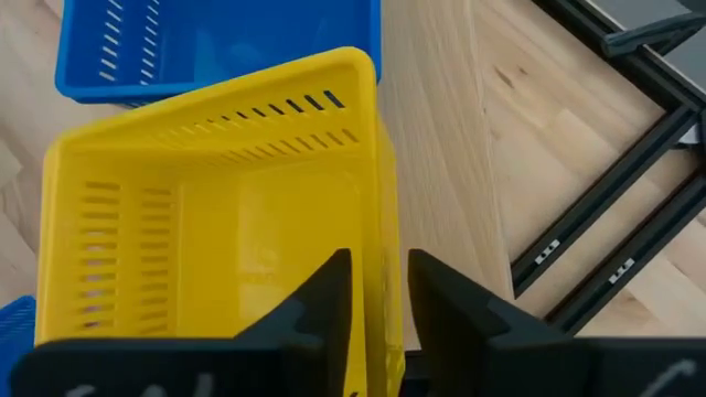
In the left-right direction, the blue basket at (148, 50) is displaced from the claw by 131 mm left.
The fingertips would come level with the blue basket at (148, 50) after a forward move of 134 mm.
Along the gripper's pointing direction, the yellow basket at (212, 189) lies ahead of the fingertips by 92 mm.
The sideways correction needed to align the end effector with the yellow basket at (212, 189) is 87 mm left.
